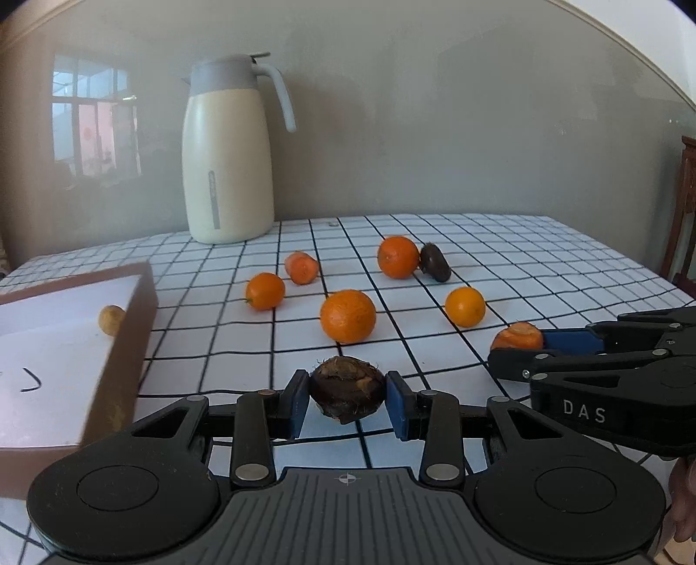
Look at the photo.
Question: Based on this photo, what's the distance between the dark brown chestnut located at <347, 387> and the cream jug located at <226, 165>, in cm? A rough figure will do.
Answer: 37 cm

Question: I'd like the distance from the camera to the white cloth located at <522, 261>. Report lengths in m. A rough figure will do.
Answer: 0.38 m

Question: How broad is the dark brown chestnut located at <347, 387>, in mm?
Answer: 31 mm

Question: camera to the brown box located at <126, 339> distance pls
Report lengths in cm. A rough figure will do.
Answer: 18 cm

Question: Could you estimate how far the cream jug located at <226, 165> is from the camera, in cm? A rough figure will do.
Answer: 39 cm

